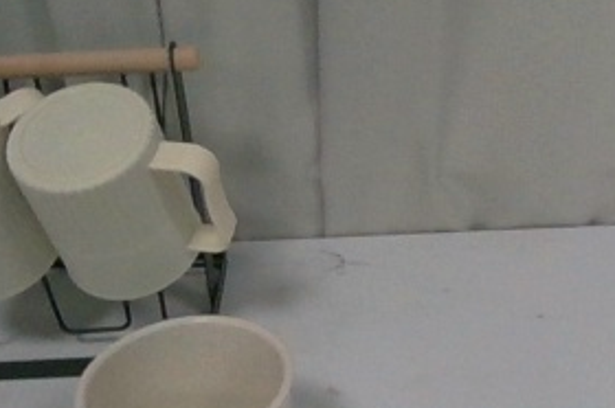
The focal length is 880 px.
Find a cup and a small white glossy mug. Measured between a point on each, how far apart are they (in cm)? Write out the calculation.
Cup: at (192, 393), depth ≈ 43.9 cm
Small white glossy mug: at (95, 165), depth ≈ 42.4 cm
Difference in the image plane ≈ 12.2 cm
Depth difference = 43.9 - 42.4 = 1.5 cm
Distance = √(difference in the image plane² + depth difference²) = √(12.2² + 1.5²) = 12.3 cm
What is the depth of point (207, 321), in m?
0.416
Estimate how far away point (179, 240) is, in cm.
47.7
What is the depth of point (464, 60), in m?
0.561
